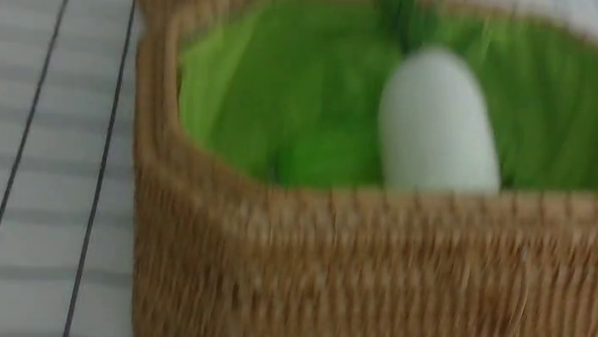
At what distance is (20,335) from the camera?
38.8cm

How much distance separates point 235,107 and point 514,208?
0.552ft

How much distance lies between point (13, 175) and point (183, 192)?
0.204m

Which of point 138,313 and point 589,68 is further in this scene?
point 589,68

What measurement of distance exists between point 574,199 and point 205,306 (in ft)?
0.558

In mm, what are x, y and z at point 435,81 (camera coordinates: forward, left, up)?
(380, -68, 43)

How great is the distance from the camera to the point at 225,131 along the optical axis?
0.420 metres

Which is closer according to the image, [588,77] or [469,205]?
[469,205]

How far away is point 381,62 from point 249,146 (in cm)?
8.9

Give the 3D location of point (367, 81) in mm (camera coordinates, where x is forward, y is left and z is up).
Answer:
(443, -40, 50)

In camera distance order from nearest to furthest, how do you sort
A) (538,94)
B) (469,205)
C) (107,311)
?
1. (469,205)
2. (107,311)
3. (538,94)

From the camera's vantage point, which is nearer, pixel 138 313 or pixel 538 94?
pixel 138 313

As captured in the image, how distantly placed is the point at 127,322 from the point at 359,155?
0.513 feet

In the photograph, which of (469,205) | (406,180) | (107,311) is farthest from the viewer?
(107,311)

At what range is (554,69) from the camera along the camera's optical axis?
436 mm

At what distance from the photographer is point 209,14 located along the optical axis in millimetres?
389

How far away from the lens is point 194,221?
307mm

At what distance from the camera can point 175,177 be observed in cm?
30.9

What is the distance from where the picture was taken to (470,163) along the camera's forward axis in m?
0.361

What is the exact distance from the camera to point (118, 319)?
1.324 ft

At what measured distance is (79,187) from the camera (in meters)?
0.470

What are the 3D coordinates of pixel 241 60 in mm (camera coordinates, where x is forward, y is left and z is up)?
(412, 30, 57)

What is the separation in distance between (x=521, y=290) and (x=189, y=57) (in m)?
0.189
